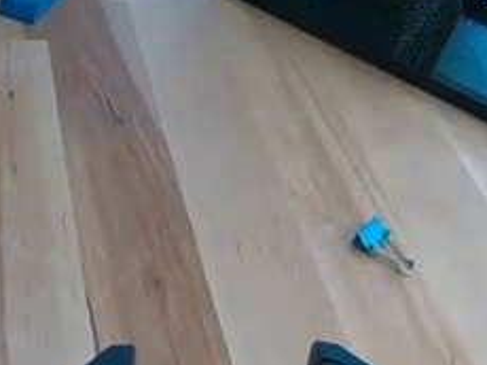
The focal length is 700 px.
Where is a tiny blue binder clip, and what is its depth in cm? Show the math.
Location: (375, 242)
Edge pixels: (362, 226), (409, 273)
Size in pixels = sqrt((409 - 362)**2 + (273 - 226)**2) = 66 px
Physical size ~ 2.5 cm
Distance from the camera = focal length * physical size / size in pixels = 700 * 2.5 / 66 = 26.5 cm
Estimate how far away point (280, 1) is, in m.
0.36
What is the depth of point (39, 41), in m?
0.32
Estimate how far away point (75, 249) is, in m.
0.25
